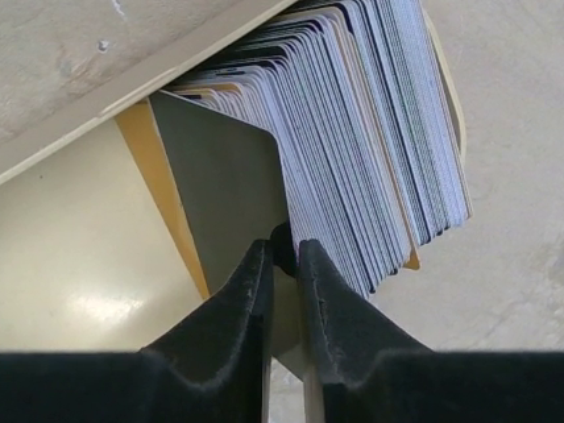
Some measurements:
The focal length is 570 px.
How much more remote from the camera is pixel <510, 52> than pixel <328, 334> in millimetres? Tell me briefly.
Pixel <510, 52> is farther by 180 mm.
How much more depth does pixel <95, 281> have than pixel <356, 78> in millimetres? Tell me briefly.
Roughly 38 mm farther from the camera.
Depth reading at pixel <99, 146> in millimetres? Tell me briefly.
It's 188 mm away.
